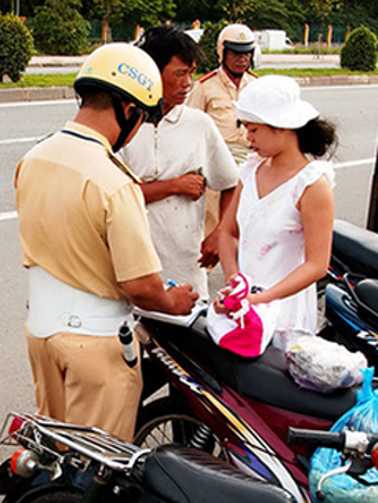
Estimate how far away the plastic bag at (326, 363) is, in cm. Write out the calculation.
Edges: (285, 353), (363, 379)
Actual span ≈ 25.1 cm
Apparent span = √((363 − 285)² + (379 − 353)²) = 82 px
Focal length ≈ 880 px
Distance = focal length × actual span ÷ apparent span = 880 × 25.1 ÷ 82 = 269.4 cm
